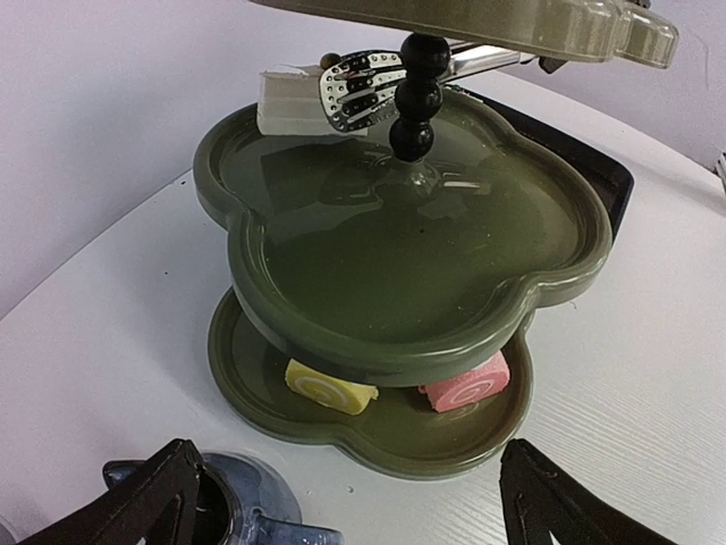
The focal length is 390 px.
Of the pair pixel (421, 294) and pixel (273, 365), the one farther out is pixel (273, 365).
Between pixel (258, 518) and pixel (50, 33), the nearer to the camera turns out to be pixel (258, 518).
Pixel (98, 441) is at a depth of 0.235 meters.
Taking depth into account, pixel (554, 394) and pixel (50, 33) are 0.540 meters apart.
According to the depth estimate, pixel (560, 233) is 0.191 meters from the camera.
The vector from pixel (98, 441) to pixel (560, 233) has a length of 0.348 meters.
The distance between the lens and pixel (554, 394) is 0.263 meters.
